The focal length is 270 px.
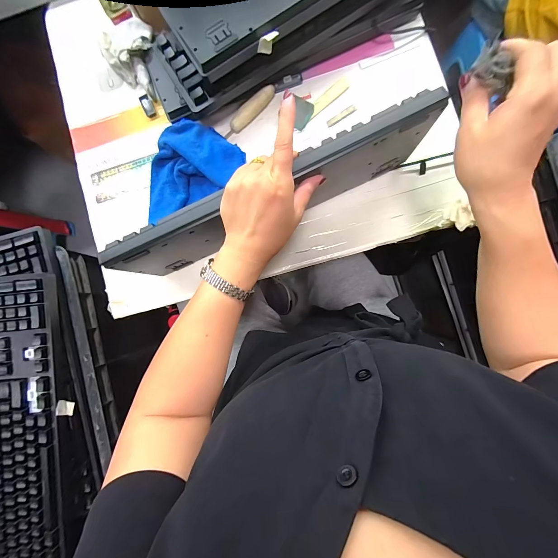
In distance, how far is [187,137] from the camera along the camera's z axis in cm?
42.1

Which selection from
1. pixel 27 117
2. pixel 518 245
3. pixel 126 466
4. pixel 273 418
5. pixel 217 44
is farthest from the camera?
pixel 27 117

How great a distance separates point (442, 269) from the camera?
28.27 inches

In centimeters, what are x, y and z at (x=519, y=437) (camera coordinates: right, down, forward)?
(14.1, 9.3, 15.6)

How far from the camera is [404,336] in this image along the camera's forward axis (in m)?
0.35

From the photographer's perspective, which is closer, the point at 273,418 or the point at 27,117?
the point at 273,418

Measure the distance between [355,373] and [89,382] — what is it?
416 mm

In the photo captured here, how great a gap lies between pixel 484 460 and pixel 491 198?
0.23 m

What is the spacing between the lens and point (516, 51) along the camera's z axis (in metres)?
0.23

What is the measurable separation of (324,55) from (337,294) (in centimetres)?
41.3

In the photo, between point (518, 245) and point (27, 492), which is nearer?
point (518, 245)

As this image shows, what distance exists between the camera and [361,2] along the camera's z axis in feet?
1.29

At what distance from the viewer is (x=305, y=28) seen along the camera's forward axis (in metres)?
0.38

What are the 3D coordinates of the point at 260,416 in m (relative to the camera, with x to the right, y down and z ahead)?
(-0.014, 0.107, 0.208)

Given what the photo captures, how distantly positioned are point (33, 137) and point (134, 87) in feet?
2.88

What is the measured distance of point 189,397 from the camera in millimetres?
276

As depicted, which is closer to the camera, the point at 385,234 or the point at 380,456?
the point at 380,456

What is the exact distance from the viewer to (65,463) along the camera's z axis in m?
0.39

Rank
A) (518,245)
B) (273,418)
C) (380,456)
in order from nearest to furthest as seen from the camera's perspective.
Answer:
(380,456) → (273,418) → (518,245)

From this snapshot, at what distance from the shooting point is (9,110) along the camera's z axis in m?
0.94

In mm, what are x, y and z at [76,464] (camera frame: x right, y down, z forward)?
(-302, 276, 397)

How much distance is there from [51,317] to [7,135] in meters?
1.20

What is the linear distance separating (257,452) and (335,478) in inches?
2.15
